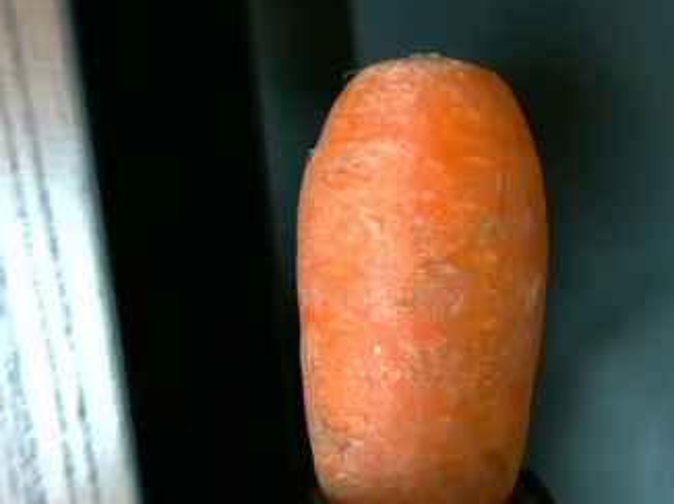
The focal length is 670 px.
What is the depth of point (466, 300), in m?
0.070
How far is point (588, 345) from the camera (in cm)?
11.9
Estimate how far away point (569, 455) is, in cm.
12.1
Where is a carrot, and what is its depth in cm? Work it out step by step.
Pixel: (420, 201)
Opposite edges: (300, 345), (538, 345)
Size in pixels = 538 - 300 = 238 px
Real size ≈ 2.7 cm
Distance = focal length · real size / size in pixels = 670 · 2.7 / 238 = 7.6 cm
